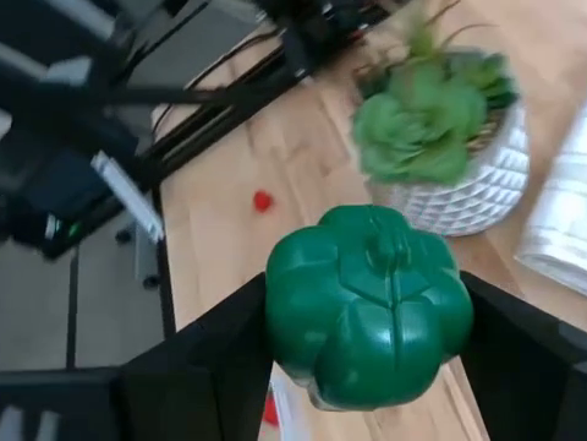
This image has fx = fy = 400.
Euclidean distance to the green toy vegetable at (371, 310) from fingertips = 33 mm.
